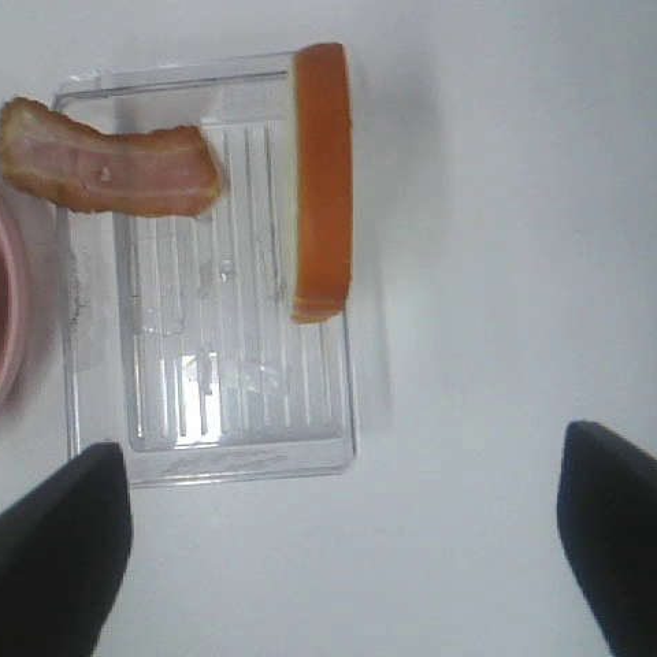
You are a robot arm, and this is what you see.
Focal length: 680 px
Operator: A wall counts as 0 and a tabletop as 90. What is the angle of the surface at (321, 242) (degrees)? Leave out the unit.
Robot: 51
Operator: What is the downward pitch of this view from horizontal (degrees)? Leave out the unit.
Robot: 85
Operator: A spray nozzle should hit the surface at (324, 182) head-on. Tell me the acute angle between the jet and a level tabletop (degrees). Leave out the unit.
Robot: 81
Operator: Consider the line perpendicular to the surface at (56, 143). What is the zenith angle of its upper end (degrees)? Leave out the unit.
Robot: 81
